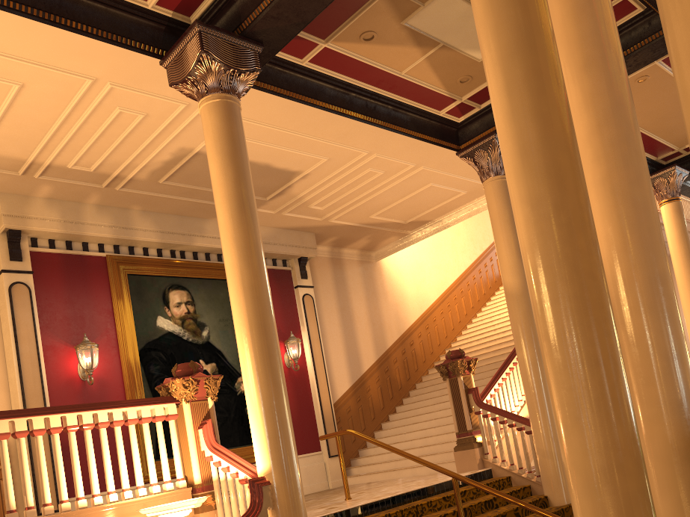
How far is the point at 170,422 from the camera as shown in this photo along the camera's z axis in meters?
6.16

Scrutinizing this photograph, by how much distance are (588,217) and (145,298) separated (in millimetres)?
8584

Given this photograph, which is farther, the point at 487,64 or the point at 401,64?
the point at 401,64

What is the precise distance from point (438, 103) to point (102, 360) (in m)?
5.84

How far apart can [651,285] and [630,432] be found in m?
1.02

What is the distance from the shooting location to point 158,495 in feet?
18.9

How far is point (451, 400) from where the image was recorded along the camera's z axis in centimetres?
914

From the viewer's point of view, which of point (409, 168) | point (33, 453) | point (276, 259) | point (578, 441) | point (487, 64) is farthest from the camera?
point (276, 259)

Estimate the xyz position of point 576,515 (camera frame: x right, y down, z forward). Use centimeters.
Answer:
(104, 112, 267)

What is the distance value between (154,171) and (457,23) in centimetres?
448

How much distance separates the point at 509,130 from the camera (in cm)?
311

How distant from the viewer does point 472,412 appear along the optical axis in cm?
901

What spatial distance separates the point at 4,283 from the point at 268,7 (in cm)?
547

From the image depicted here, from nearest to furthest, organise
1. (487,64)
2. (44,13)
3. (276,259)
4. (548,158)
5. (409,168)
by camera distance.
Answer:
(548,158) < (487,64) < (44,13) < (409,168) < (276,259)

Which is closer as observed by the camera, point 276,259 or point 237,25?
point 237,25

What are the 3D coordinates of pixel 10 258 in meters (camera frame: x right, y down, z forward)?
(-4.43, 0.04, 9.24)

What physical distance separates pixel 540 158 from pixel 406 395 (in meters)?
11.4

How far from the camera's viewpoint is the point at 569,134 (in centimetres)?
304

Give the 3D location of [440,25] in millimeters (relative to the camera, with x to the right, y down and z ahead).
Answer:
(951, -2319, 7082)

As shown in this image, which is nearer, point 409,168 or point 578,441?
point 578,441

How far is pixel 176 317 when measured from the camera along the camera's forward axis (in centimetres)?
1062

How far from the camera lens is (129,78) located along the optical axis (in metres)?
7.35

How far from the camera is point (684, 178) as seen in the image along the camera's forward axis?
11.5 m
